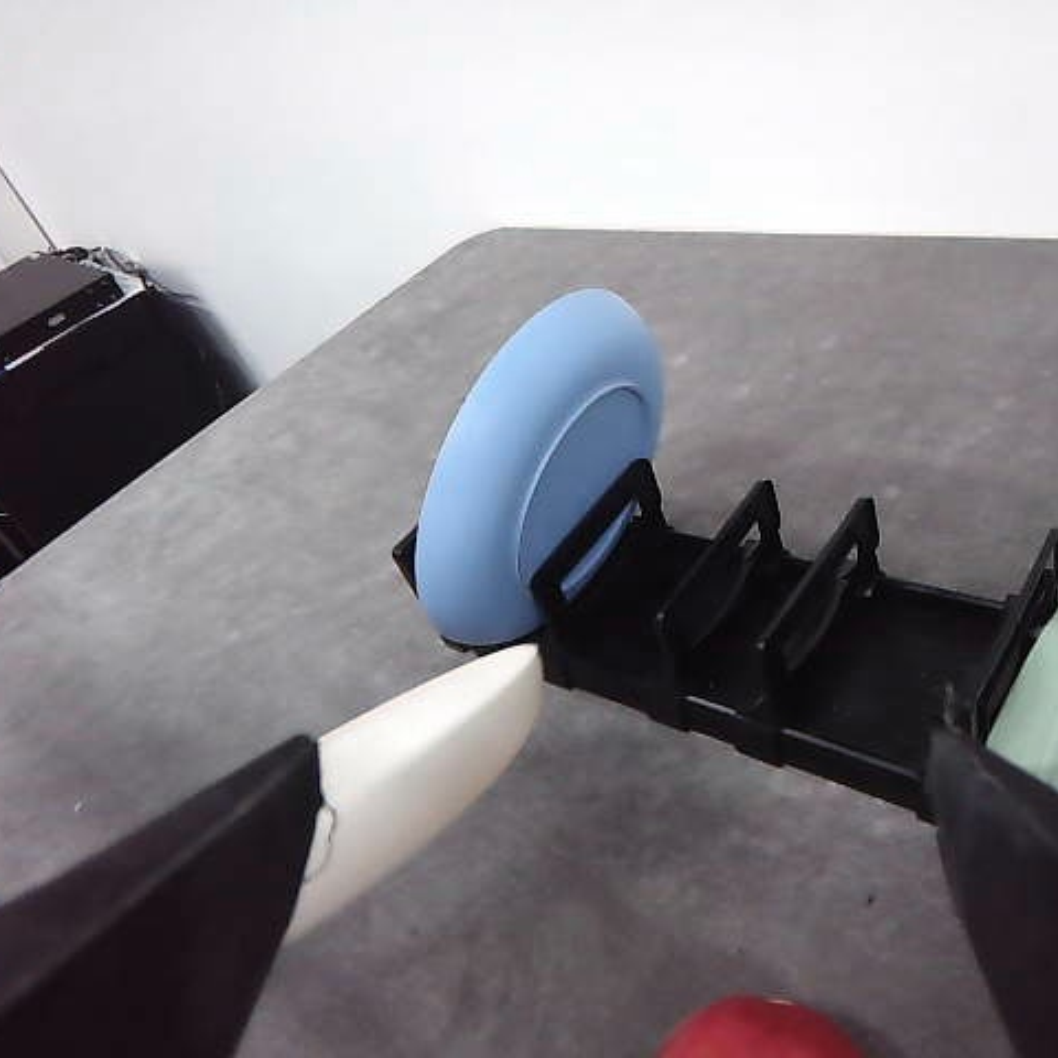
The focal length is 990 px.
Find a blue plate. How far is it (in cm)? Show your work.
Location: (543, 461)
Opposite edges: (430, 619), (635, 311)
Size in the image = sqrt((635 - 430)^2 + (619 - 311)^2) = 370 px
Physical size ≈ 18.4 cm
Depth = focal length * physical size / size in the image = 990 * 18.4 / 370 = 49.2 cm
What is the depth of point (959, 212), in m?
0.77
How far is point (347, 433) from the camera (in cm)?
84.7
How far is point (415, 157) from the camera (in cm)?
111.0
